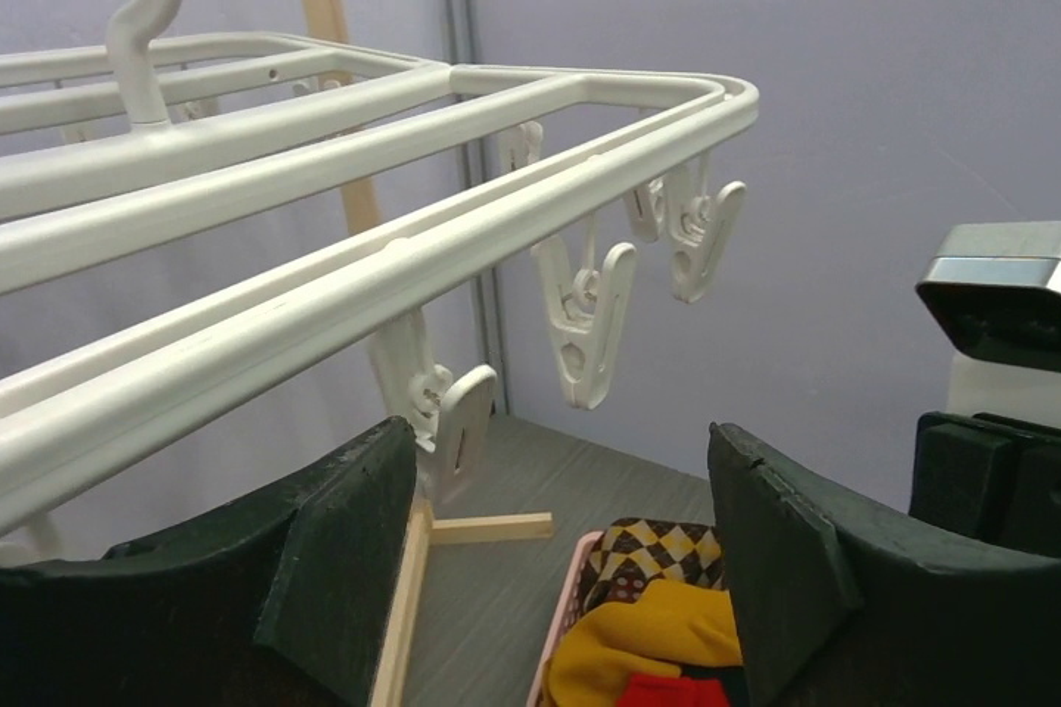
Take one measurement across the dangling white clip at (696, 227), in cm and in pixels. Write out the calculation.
Real span ≈ 2.6 cm
Opposite edges: (665, 229), (733, 226)
Apparent span = √((733 − 665)² + (229 − 226)²) = 68 px
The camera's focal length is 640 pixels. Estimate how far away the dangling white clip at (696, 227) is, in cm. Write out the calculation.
Depth = focal length × real span / apparent span = 640 × 2.6 / 68 = 24.5 cm
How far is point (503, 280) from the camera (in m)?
0.828
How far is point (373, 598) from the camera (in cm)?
11.6
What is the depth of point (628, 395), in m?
0.797
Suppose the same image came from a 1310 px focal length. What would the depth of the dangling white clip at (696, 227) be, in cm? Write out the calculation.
Depth = focal length × real span / apparent span = 1310 × 2.6 / 68 = 50.1 cm
